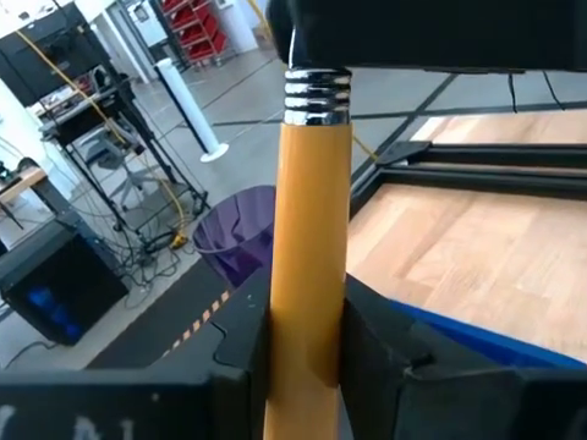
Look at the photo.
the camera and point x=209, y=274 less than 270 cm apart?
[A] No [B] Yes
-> [B] Yes
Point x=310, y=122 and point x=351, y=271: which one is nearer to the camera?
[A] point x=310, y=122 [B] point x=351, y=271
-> [A] point x=310, y=122
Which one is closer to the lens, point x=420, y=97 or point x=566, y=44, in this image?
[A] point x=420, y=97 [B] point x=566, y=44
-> [B] point x=566, y=44
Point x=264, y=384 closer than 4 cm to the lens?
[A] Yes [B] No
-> [B] No
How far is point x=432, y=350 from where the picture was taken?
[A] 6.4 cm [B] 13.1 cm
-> [A] 6.4 cm
